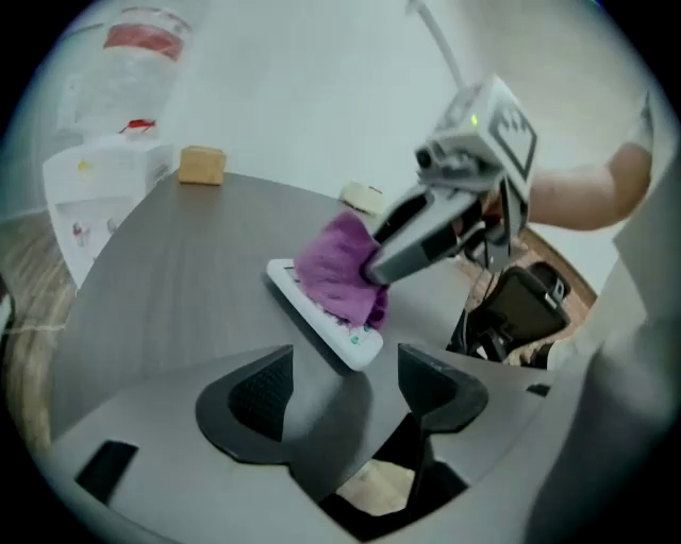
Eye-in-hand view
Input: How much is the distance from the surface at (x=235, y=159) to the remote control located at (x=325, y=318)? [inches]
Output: Close to 27 inches.
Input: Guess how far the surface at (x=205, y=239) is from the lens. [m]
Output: It's 0.16 metres away.
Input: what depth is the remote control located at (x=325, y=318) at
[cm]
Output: Approximately 12 centimetres.
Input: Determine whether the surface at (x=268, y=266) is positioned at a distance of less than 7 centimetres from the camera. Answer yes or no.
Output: no
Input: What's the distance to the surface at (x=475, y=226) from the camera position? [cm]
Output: About 10 centimetres from the camera.
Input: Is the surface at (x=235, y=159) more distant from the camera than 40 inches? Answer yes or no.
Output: no
